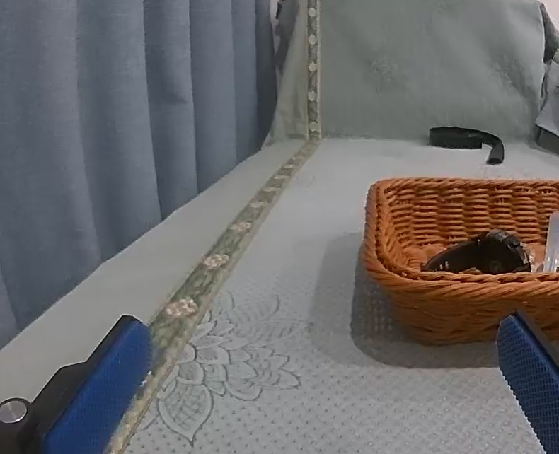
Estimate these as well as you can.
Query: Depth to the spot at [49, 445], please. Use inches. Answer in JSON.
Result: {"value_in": 2.5}
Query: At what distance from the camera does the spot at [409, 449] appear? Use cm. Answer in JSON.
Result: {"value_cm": 18.0}
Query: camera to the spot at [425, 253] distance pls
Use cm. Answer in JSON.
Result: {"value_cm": 35.2}
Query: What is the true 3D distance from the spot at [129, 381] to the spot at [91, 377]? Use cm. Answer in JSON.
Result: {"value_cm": 1.7}
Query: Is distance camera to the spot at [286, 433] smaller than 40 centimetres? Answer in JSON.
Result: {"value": true}
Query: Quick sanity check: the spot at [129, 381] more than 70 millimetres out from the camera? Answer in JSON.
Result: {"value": true}
